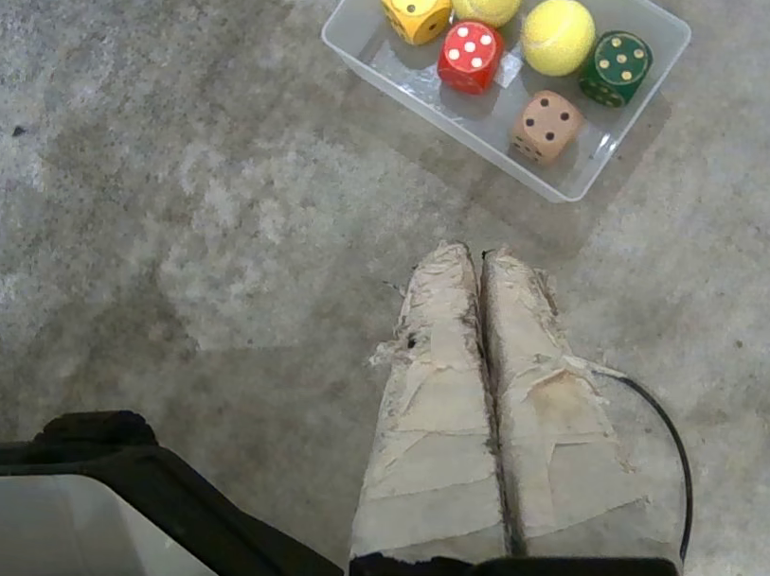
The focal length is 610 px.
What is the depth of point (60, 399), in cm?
60.3
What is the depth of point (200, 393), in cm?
59.3
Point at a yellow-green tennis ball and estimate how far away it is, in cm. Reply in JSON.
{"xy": [558, 26], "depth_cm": 51.4}
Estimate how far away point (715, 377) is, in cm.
56.1
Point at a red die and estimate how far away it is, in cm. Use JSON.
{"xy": [470, 57], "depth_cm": 52.7}
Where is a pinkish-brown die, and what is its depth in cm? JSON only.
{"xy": [546, 128], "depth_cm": 52.1}
